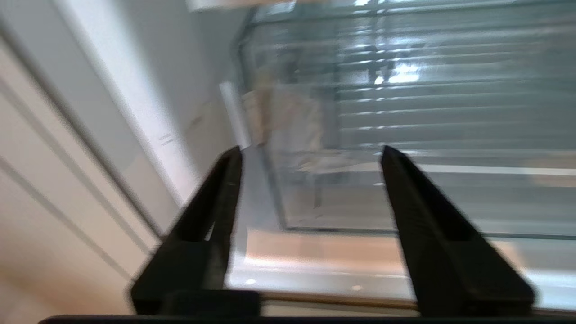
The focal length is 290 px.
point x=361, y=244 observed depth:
224 millimetres
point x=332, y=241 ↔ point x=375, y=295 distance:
54 millimetres
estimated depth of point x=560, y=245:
207 millimetres
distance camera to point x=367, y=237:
226 millimetres
